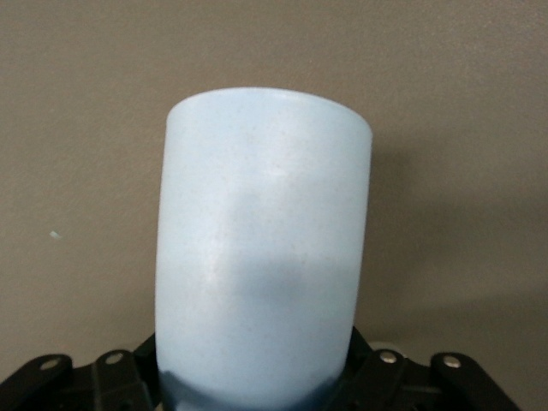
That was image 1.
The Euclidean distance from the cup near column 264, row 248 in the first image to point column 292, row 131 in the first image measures 3cm.
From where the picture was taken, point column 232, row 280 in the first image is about 9cm away.
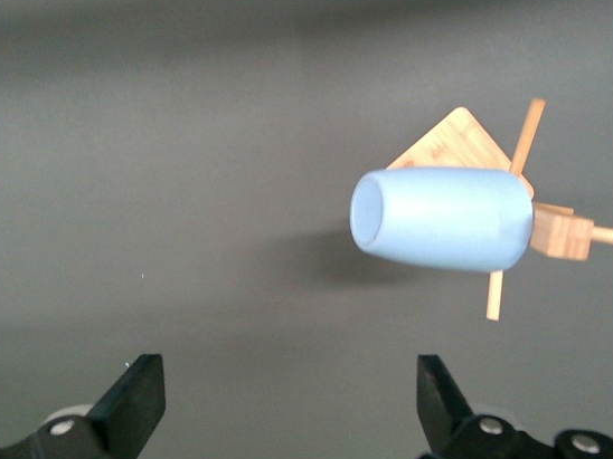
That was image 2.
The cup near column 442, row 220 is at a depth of 27cm.
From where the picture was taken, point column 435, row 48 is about 56cm away.
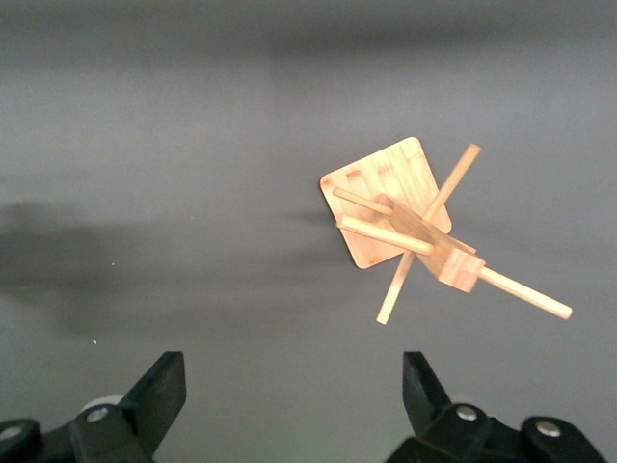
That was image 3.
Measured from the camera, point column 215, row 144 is 58cm away.
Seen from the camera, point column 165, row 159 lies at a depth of 59cm.
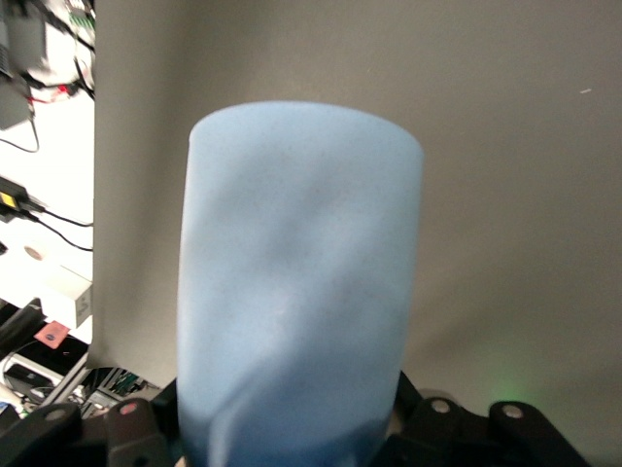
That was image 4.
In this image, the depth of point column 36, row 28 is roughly 47cm.
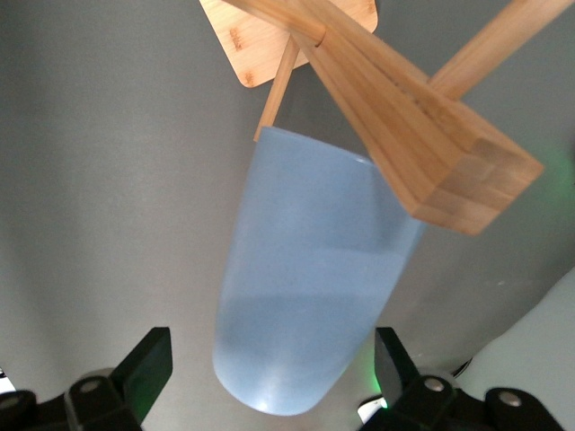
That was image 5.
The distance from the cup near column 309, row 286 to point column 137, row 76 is 35cm.
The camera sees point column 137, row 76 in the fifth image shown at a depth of 37cm.
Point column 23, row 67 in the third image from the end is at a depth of 57cm.
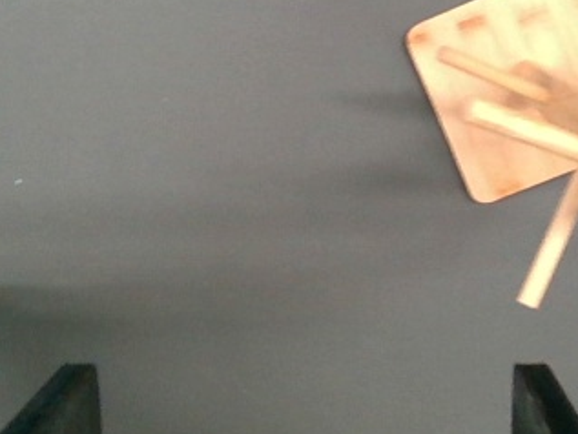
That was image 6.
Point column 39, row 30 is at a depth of 61cm.
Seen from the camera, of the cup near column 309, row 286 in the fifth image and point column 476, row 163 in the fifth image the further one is the cup near column 309, row 286 in the fifth image.
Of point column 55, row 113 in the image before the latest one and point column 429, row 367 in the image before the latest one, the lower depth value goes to point column 55, row 113 in the image before the latest one.
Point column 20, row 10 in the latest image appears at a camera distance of 61cm.
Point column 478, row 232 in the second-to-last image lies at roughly 9cm from the camera.
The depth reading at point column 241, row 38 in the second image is 59cm.
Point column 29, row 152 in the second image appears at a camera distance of 65cm.
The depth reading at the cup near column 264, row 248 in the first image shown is 9cm.
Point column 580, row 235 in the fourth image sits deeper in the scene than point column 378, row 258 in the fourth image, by 36cm.
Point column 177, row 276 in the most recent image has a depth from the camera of 66cm.
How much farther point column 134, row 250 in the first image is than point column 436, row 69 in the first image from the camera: 5cm.
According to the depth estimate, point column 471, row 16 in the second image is 55cm from the camera.
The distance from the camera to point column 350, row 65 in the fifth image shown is 13cm.
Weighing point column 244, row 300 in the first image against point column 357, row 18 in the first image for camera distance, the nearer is point column 244, row 300 in the first image.
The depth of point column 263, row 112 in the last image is 60cm.
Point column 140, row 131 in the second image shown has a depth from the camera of 63cm.
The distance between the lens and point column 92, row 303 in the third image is 64cm.
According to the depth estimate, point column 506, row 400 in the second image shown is 64cm from the camera.
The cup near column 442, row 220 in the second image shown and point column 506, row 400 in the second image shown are 49cm apart.
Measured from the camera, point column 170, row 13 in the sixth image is 59cm away.
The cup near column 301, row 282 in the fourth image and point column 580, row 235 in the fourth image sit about 48cm from each other.
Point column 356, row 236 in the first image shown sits 10cm from the camera.
